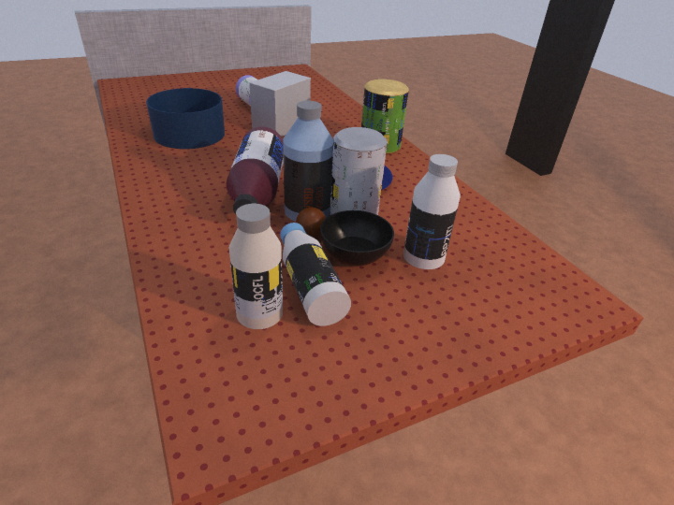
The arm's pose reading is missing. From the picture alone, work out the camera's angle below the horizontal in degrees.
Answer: 37°
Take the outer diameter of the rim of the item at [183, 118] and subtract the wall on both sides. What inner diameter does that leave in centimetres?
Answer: 12.3 centimeters
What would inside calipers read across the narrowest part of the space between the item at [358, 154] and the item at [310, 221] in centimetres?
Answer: 1.9 centimeters
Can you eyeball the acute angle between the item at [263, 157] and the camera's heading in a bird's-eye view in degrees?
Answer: 2°
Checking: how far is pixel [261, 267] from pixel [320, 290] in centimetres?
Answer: 6.6 centimeters
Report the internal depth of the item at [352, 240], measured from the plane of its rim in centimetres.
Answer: 3.0 centimeters
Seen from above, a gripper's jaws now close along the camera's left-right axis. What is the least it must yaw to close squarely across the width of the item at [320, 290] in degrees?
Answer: 22°
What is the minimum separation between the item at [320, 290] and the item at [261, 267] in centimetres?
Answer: 1.6 centimeters
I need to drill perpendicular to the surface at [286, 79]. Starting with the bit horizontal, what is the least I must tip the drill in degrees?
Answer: 89°
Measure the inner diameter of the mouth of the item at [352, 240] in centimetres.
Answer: 8.5 centimeters
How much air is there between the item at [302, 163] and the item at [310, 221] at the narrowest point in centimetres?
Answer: 0.9 centimeters
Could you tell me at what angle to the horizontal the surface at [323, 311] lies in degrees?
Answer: 90°
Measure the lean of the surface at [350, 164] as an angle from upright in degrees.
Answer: 0°
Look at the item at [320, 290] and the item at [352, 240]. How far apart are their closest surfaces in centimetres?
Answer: 0.6 centimeters
